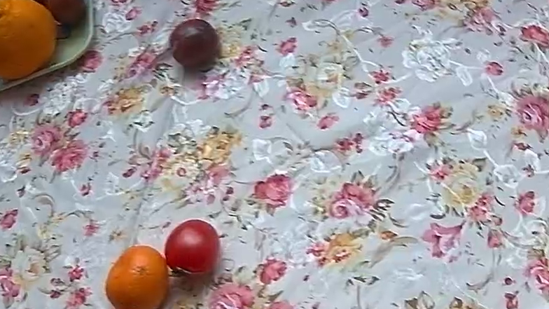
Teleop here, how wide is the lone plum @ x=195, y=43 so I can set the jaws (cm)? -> 4.2 centimetres
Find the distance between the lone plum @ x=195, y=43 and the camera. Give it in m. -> 0.368 metres
